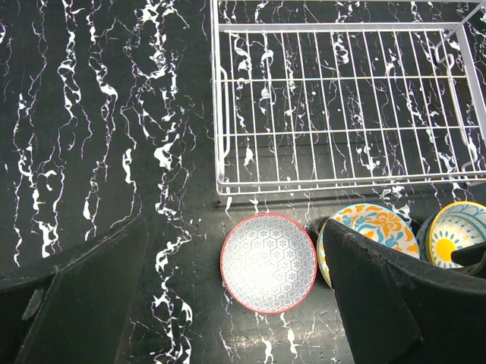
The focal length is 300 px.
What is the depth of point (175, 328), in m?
0.382
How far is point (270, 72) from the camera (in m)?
0.485
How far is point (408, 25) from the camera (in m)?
0.472
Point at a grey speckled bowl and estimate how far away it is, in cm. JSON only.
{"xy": [269, 261], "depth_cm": 38.7}
